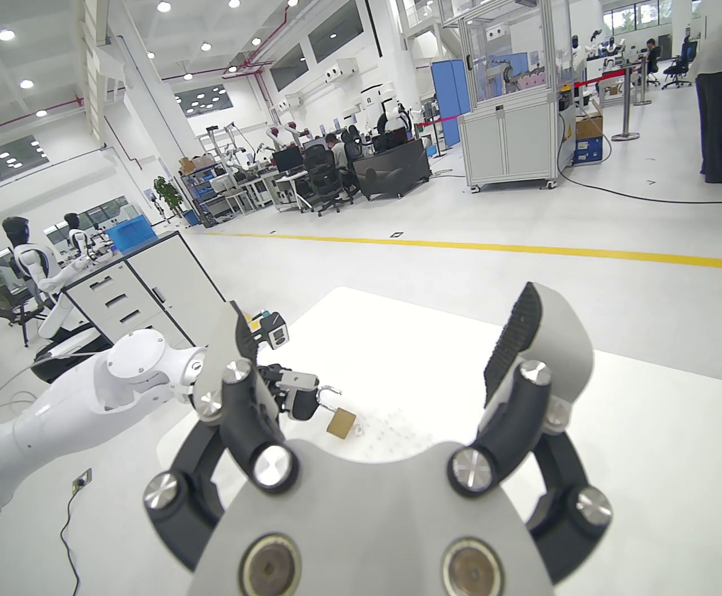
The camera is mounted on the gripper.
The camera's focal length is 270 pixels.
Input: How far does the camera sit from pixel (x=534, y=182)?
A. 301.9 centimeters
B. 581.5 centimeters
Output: A. 301.9 centimeters
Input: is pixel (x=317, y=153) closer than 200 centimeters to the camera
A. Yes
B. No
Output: B. No
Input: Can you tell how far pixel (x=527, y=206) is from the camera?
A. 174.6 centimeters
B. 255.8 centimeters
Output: B. 255.8 centimeters
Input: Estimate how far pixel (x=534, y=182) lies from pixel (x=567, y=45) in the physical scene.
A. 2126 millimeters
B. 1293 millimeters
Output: B. 1293 millimeters
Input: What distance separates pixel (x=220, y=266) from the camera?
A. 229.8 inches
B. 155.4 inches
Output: B. 155.4 inches
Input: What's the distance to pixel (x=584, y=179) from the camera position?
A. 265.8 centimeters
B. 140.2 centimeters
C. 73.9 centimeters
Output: A. 265.8 centimeters
